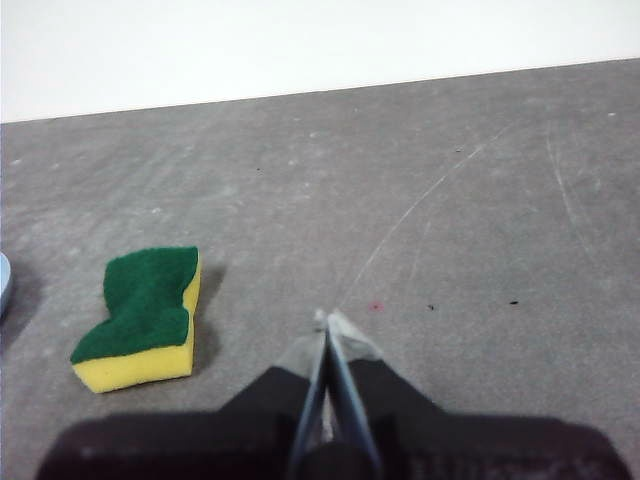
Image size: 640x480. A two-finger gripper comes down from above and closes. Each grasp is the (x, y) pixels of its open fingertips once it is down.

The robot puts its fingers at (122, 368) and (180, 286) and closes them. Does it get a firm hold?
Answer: No

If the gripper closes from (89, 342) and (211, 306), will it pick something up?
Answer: Yes

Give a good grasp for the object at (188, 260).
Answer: [[103, 302], [207, 303]]

